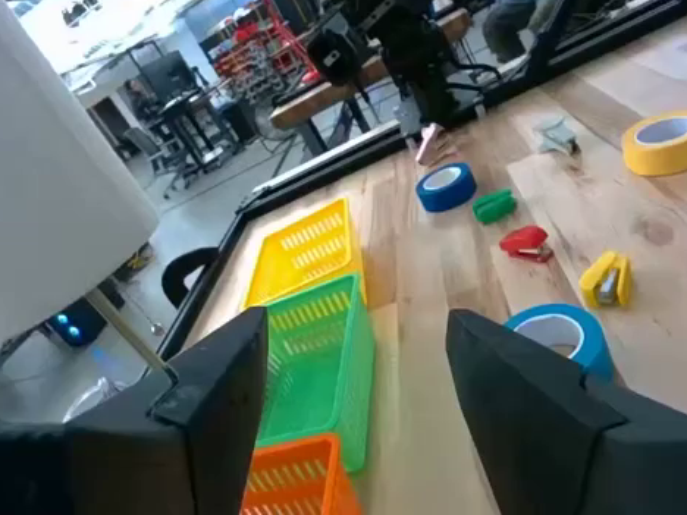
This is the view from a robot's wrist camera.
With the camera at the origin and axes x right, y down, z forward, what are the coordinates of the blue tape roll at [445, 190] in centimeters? (12.8, -6.9, 49.9)
